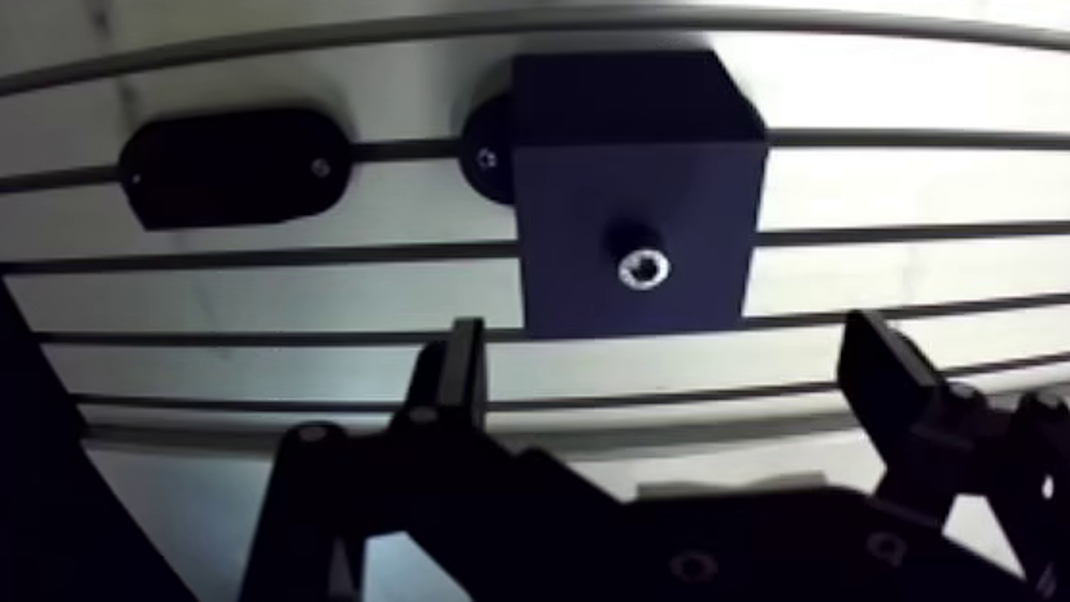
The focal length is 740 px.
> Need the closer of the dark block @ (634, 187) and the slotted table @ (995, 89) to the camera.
The dark block, it seems.
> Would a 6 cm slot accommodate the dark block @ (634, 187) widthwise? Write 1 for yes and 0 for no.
0
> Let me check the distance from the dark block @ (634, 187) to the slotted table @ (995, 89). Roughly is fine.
18 cm or so.
